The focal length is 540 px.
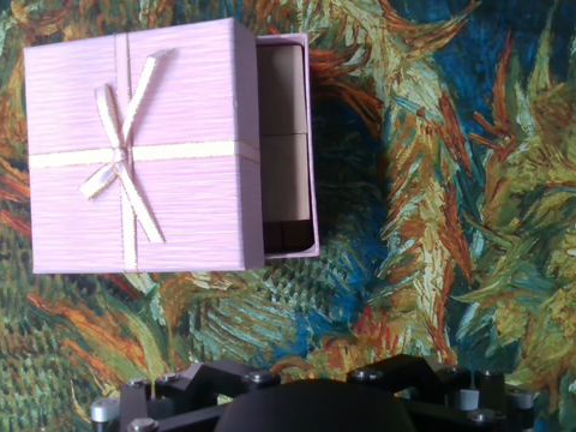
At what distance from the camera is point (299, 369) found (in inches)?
16.83

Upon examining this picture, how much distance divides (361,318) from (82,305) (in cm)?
21.9

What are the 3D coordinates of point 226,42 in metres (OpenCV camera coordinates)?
(-0.037, -0.103, 0.325)

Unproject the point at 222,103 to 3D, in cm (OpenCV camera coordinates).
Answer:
(-3.9, -6.7, 32.6)

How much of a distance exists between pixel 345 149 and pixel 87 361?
10.31 inches

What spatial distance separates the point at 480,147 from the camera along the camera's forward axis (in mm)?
422

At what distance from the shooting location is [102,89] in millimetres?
350

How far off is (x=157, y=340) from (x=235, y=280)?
7.7cm

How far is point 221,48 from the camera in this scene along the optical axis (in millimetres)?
326

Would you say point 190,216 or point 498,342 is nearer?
point 190,216

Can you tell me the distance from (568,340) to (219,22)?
1.152 feet

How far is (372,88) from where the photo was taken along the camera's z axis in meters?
0.423

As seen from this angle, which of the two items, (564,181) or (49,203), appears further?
(564,181)

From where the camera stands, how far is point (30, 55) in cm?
37.0

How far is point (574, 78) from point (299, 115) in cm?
23.1

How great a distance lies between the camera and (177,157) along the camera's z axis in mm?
337

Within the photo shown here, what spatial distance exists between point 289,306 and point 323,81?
0.179 metres

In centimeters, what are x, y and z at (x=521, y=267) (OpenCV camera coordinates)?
(18.5, 4.0, 42.0)

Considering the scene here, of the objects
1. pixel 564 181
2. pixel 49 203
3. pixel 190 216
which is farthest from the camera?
pixel 564 181

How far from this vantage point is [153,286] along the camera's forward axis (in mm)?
434

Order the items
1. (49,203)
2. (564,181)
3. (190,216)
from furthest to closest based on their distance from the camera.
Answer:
(564,181)
(49,203)
(190,216)

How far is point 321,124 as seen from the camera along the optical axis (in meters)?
0.425

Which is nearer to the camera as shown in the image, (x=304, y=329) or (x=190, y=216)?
(x=190, y=216)
